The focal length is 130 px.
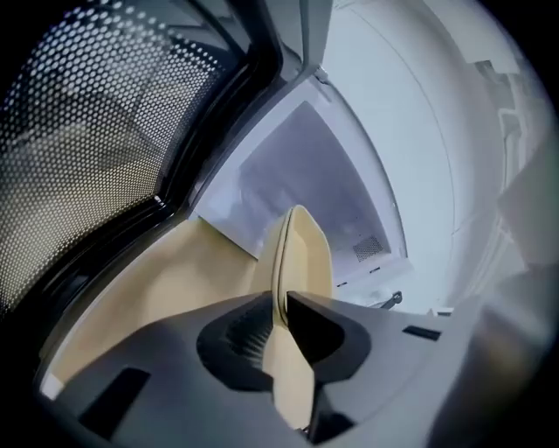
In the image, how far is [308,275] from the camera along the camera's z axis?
19.7 cm

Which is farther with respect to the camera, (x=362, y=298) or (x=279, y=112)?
(x=362, y=298)

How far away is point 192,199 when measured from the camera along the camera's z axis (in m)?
0.14

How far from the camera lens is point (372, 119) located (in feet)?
0.34

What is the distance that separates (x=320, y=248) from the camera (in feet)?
0.70

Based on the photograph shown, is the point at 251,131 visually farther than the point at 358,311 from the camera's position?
Yes

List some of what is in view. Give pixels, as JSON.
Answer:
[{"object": "perforated mesh window", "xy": [88, 148]}]

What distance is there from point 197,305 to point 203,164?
17.3 cm

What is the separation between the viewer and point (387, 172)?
0.14 meters

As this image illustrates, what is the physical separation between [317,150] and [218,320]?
180mm

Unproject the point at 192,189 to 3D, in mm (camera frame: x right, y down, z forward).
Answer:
(-91, -37, 121)

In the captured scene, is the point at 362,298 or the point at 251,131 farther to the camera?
the point at 362,298

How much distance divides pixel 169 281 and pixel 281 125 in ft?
0.77

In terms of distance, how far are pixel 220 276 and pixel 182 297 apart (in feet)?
0.22

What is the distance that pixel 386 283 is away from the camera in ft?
0.76

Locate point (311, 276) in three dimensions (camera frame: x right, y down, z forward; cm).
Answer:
(4.9, 8.1, 19.6)

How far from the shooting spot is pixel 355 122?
11.1cm

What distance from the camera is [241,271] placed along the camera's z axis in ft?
0.76
